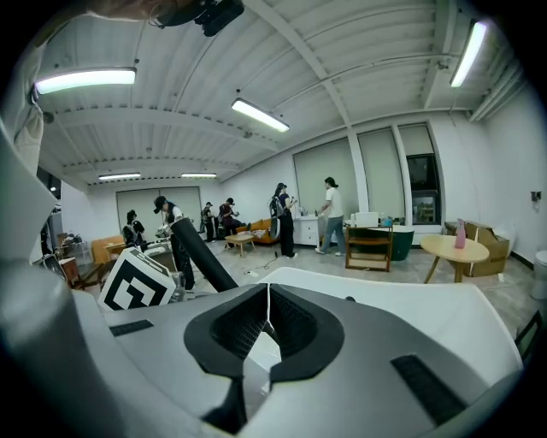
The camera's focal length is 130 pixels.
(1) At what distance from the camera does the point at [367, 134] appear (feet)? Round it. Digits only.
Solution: 7
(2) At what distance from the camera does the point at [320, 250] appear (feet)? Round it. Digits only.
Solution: 8
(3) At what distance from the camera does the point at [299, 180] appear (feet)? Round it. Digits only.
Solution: 11
